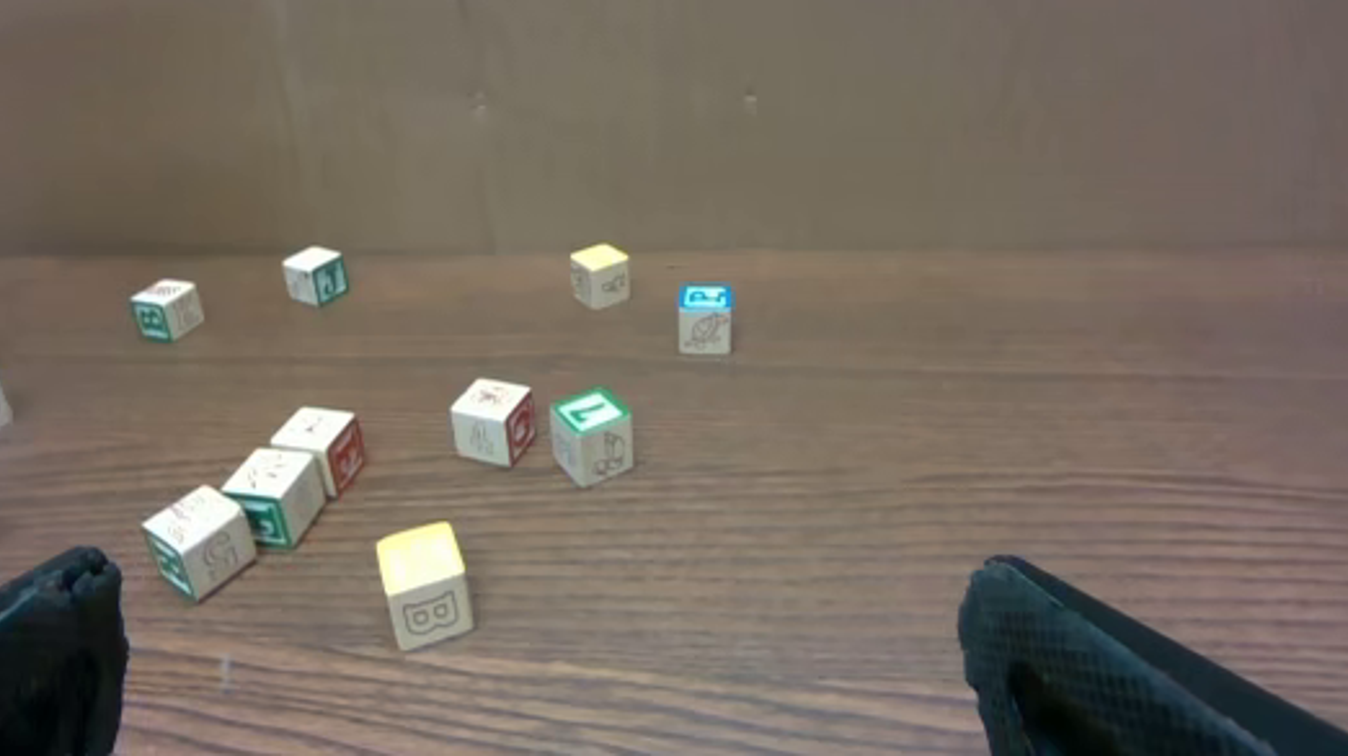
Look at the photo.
- A robot reported the yellow cube near (602, 261) as the more distant object compared with the leaf-marked pale cube near (419, 553). Was that report accurate?
- Yes
- Suppose we store range-from-camera for the yellow cube near (602, 261) and the leaf-marked pale cube near (419, 553). Which gets the maximum of the two ranges, the yellow cube near (602, 261) or the leaf-marked pale cube near (419, 553)?
- The yellow cube
